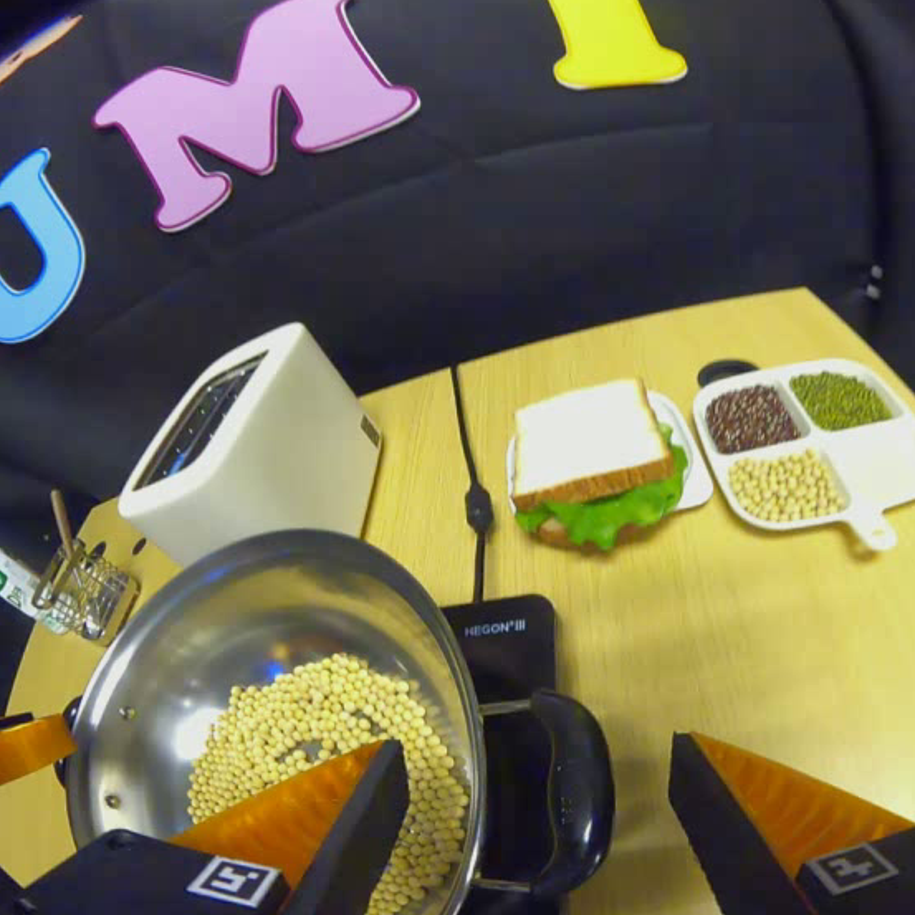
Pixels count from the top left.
Which way, left or right, should the pot at pixel (297, 594) be dragged across the image to reach the sandwich? Format: JSON -> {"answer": "right"}
From what you can see on screen, is the pot at pixel (297, 594) up or down from the divided bean tray at pixel (877, 454)? Format: JSON -> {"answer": "down"}
Which way must the divided bean tray at pixel (877, 454) move to reach the pot at pixel (297, 594), left or right? Format: JSON -> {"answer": "left"}
Can you tell me if the sandwich is narrow enough for a gripper that opens to 20 cm? Format: JSON -> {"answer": true}
In this wrist photo, which way must the white toaster be shifted sideways to sit at the horizontal centre? Format: JSON -> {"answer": "right"}
With the sandwich as the reference, is the pot at pixel (297, 594) down or up on screen? Format: JSON -> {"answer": "down"}
